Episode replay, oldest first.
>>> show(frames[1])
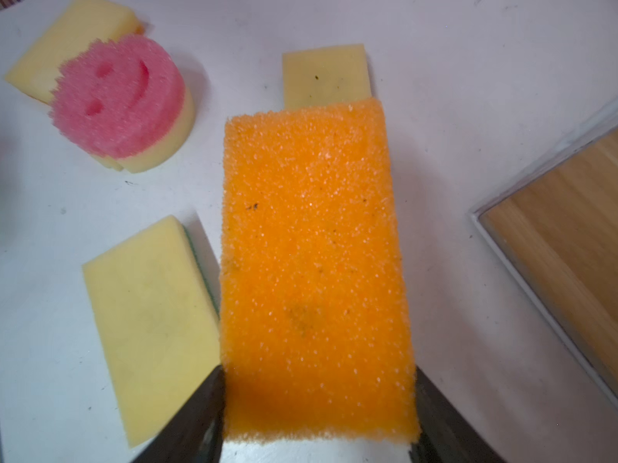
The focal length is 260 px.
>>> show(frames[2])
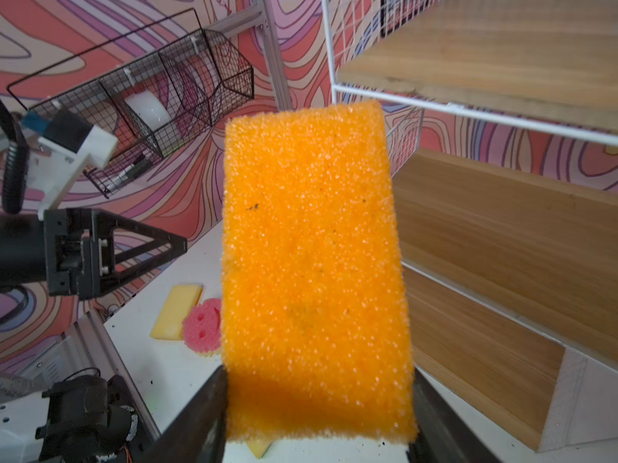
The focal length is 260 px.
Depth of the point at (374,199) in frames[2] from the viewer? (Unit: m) ~0.10m.
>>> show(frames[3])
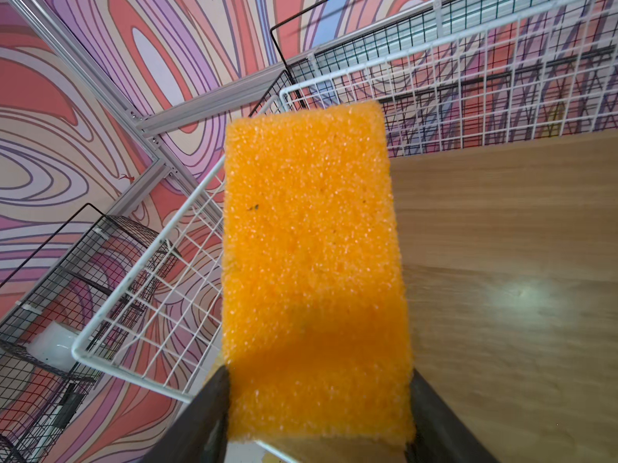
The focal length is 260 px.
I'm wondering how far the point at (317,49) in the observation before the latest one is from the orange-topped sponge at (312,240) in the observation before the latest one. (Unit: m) ~0.72m.
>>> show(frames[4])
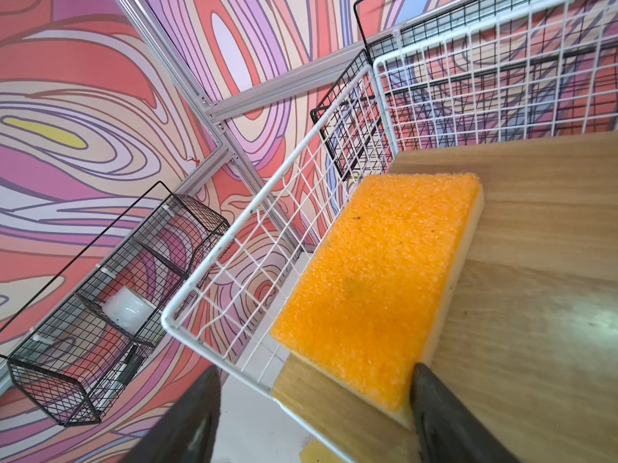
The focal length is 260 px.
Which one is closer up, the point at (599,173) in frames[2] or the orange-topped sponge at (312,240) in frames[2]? The orange-topped sponge at (312,240) in frames[2].
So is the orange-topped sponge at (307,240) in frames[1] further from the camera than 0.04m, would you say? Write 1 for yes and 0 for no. 1
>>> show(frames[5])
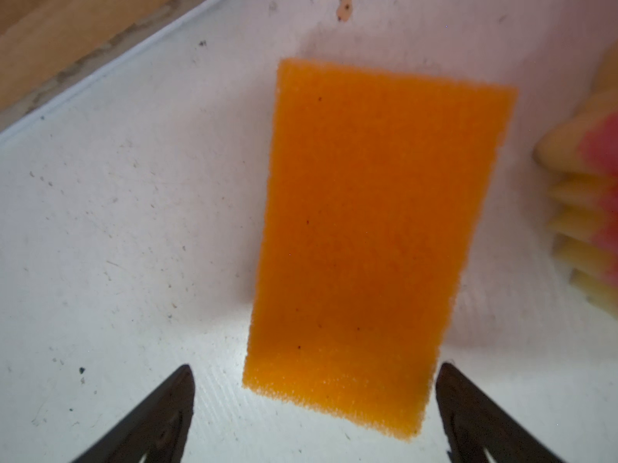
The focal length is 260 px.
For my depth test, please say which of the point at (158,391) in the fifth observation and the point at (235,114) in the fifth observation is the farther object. The point at (235,114) in the fifth observation.
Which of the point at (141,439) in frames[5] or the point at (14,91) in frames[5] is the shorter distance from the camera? The point at (141,439) in frames[5].
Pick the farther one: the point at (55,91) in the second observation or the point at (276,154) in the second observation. The point at (55,91) in the second observation.
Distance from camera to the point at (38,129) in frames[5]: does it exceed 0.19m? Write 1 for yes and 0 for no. 0
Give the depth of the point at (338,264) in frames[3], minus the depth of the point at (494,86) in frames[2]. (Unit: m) -0.05m.
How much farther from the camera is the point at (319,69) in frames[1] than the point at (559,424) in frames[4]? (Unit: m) 0.14m.
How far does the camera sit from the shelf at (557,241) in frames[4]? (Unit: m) ~0.11m.
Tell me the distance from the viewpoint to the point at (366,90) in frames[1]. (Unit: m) ~0.21m.
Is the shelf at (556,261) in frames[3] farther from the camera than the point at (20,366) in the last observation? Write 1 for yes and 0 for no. 0
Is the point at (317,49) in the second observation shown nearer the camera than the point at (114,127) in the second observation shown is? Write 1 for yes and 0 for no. 0
